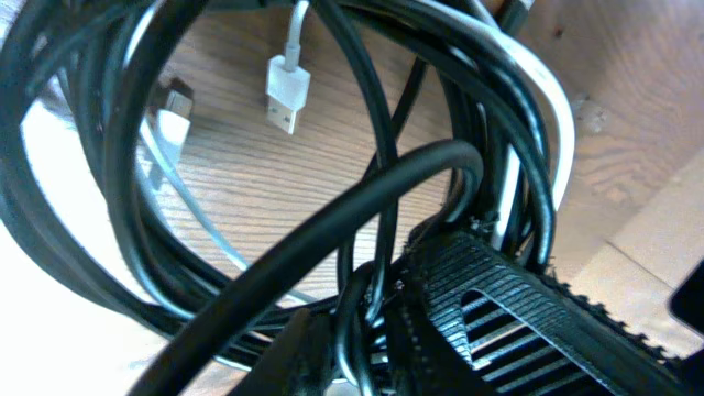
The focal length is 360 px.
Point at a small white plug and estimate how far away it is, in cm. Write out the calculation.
Position in the image: (287, 83)
Edges: (266, 92), (306, 97)
Apparent size = √((306 - 266)² + (97 - 92)²) = 40 px
Real size ≈ 1.5 cm
Depth = focal length · real size / apparent size = 360 · 1.5 / 40 = 13.5 cm
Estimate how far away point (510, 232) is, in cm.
9.1
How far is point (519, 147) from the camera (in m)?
0.085
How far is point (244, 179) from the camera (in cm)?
15.0
